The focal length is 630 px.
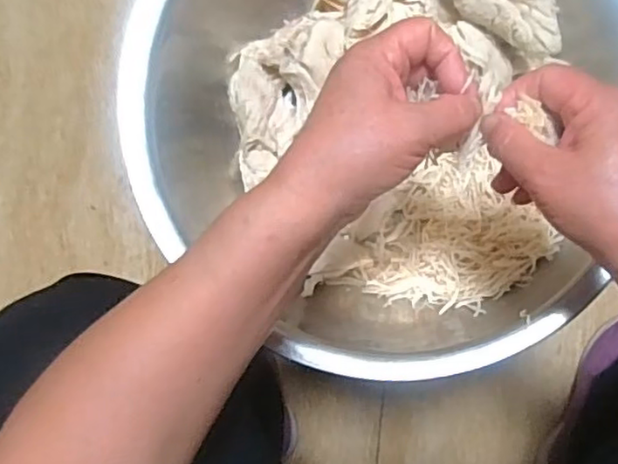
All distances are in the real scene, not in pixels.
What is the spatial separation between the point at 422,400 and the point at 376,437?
0.244 feet

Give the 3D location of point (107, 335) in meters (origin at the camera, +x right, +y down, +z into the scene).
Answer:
(-0.092, 0.051, 0.317)

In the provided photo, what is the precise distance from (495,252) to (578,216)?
0.227m

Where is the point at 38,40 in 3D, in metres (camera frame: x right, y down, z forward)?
(-0.322, -0.231, 0.871)

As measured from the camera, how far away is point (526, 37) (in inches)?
18.49

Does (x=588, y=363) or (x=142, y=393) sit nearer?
(x=142, y=393)

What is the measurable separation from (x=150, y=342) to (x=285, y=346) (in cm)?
14.5

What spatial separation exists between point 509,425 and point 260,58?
1.728ft

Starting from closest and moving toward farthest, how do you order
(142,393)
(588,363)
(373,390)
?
1. (142,393)
2. (588,363)
3. (373,390)

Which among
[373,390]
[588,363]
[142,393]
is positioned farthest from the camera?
[373,390]

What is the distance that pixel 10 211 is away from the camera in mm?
870

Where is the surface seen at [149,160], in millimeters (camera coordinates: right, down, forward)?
(-107, -48, 480)

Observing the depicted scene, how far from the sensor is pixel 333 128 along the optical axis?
0.991ft

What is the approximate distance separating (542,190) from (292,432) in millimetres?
577

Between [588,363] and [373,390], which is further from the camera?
[373,390]

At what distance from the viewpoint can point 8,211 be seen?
2.855 ft

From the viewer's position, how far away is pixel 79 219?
0.846m

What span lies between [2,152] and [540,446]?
2.524ft

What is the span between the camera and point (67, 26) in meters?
0.863

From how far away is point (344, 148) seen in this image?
29.6 centimetres

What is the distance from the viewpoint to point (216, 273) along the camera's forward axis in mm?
307

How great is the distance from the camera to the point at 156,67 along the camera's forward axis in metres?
0.480
